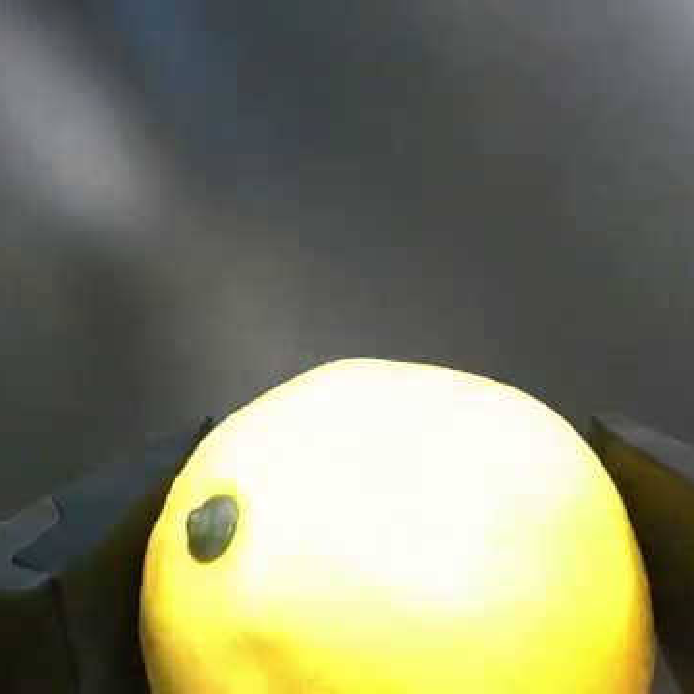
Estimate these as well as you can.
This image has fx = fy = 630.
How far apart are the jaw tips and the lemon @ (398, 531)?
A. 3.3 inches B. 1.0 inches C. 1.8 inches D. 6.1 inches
C.
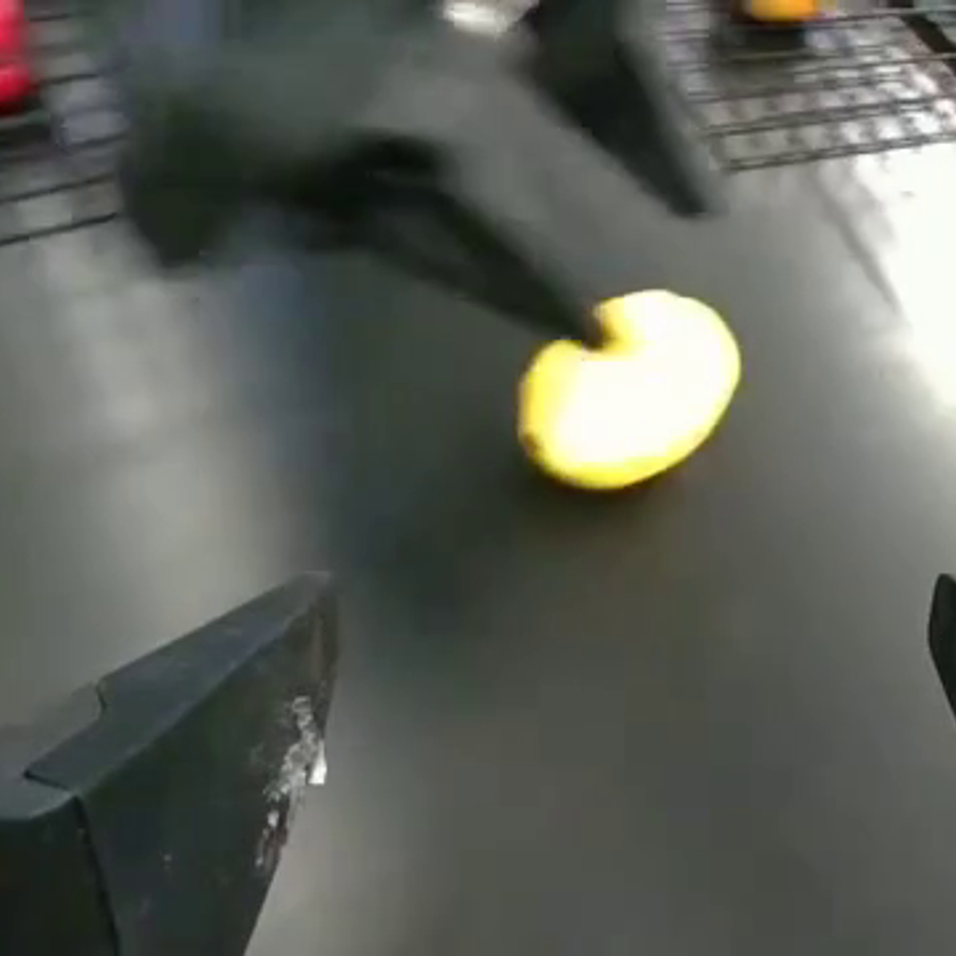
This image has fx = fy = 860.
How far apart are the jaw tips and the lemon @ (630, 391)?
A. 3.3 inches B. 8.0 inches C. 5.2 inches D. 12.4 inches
B.
